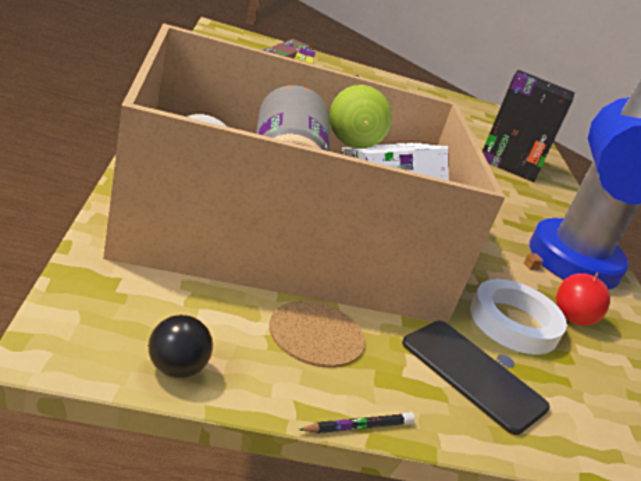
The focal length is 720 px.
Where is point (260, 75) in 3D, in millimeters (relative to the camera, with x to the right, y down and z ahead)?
(-74, -205, 919)

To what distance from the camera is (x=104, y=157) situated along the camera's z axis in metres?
2.510

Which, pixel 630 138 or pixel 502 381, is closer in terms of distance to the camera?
pixel 502 381

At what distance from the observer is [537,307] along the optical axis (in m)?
0.872

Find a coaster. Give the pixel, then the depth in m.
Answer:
[316, 334], 0.733 m

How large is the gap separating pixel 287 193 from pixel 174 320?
0.178 meters

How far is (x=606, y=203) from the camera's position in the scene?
0.946m

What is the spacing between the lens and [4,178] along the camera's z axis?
7.362 feet

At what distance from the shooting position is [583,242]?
98.0cm

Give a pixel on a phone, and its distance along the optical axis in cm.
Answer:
(477, 377), 73.4 cm

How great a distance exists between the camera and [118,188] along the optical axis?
713 millimetres

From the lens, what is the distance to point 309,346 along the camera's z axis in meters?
0.713

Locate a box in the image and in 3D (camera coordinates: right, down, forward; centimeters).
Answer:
(527,125), at (35.6, -19.7, 122.8)

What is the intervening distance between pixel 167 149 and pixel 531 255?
1.757 ft

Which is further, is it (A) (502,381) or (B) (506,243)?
(B) (506,243)

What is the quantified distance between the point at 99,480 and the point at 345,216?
965 mm

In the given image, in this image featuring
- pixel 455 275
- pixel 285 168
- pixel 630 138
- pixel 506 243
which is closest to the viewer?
pixel 285 168

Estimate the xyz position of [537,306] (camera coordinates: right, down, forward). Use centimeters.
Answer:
(26.8, 8.1, 87.2)

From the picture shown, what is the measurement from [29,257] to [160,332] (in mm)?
1483

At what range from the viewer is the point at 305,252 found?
2.490 ft

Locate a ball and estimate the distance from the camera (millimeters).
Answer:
(180,346), 605 millimeters
